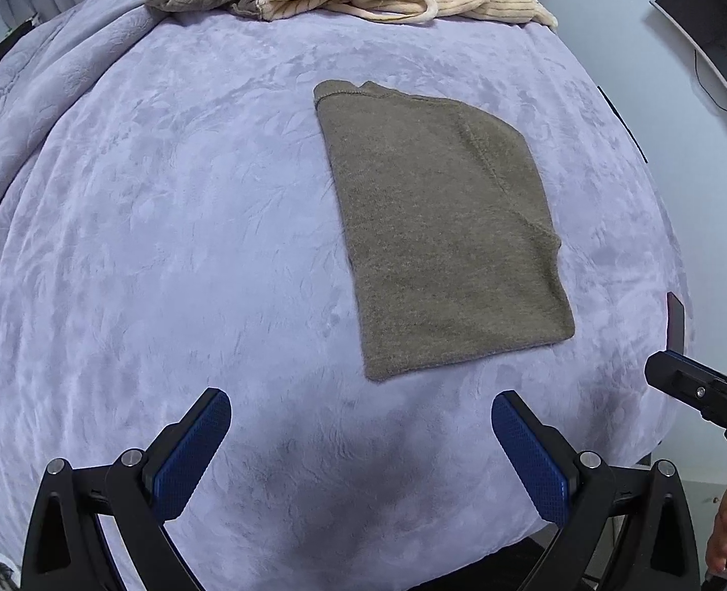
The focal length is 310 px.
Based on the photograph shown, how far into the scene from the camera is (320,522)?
0.212 metres

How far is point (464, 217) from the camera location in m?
0.264

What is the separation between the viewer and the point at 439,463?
23.8cm

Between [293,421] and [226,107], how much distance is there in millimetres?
345

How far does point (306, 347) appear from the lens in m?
0.252

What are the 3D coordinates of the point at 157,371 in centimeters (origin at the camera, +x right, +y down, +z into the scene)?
(-18.5, 6.8, 23.0)

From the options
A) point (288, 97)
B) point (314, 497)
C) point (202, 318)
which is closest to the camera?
point (314, 497)

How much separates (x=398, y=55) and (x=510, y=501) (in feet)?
1.806

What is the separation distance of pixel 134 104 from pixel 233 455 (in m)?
0.438

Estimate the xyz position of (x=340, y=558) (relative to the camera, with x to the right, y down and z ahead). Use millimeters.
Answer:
(-19, 233, 204)

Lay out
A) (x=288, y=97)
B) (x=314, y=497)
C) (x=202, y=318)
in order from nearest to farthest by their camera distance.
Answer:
(x=314, y=497)
(x=202, y=318)
(x=288, y=97)

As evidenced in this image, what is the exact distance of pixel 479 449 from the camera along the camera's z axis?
0.244m

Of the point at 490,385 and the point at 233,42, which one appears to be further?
the point at 233,42

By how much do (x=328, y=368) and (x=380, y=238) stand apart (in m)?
0.113

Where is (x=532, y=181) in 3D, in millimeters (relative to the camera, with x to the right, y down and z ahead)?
(186, -126, 291)

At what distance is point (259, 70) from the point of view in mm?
305

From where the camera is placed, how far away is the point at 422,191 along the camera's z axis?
26.1 centimetres

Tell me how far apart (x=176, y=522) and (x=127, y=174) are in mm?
370

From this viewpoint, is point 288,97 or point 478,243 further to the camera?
point 288,97

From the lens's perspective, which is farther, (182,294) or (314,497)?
(182,294)

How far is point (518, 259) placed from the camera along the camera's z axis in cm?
26.8

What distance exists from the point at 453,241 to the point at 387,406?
14.8cm

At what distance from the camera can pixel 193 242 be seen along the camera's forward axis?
0.260m
